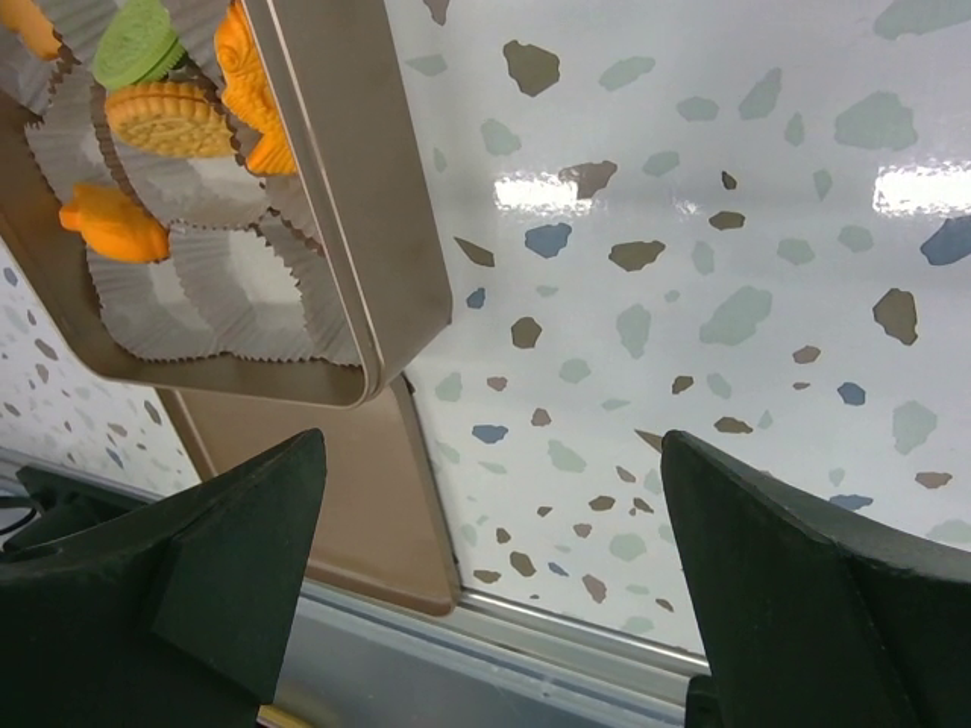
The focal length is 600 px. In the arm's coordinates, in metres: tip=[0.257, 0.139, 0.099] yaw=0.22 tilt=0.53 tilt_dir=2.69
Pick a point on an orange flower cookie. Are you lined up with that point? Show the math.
Orange flower cookie: pixel (163, 117)
Where the gripper would land: (600, 299)
Gap right in the picture ≈ -0.152 m
Gap up in the picture ≈ 0.061 m
Picture right, in the arm's axes = (cos(yaw), sin(yaw)) = (cos(0.22), sin(0.22)) = (0.976, 0.218)
Picture up, in the arm's axes = (-sin(yaw), cos(yaw)) = (-0.218, 0.976)
Move = gap right * picture right + gap up * picture up = -0.152 * (0.976, 0.218) + 0.061 * (-0.218, 0.976) = (-0.162, 0.026) m
Target = tip + move = (0.257, 0.139) + (-0.162, 0.026) = (0.095, 0.165) m
Length of the move = sqrt((-0.162)^2 + 0.026^2) = 0.164 m
Lined up (within 0.02 m)? 0.164 >= 0.02, so no
